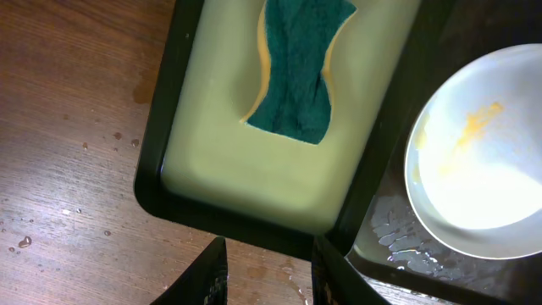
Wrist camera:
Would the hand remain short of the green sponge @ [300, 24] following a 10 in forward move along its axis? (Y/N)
N

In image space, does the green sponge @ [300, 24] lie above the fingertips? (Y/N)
Y

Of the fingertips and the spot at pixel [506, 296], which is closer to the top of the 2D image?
the fingertips

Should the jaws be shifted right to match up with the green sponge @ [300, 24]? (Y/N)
Y

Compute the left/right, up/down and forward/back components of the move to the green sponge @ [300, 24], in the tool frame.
0.8 in right, 2.7 in up, 6.1 in forward

